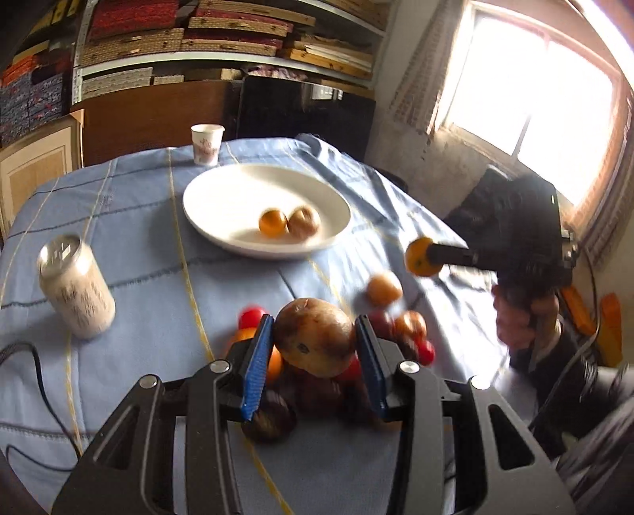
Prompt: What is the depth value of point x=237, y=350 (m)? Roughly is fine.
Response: 0.09

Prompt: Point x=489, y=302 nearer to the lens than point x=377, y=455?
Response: no

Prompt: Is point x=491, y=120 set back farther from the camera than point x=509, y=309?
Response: yes

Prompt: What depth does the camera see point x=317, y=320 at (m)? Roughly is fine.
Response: 0.11

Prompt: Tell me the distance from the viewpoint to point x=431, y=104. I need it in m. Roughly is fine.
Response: 1.12

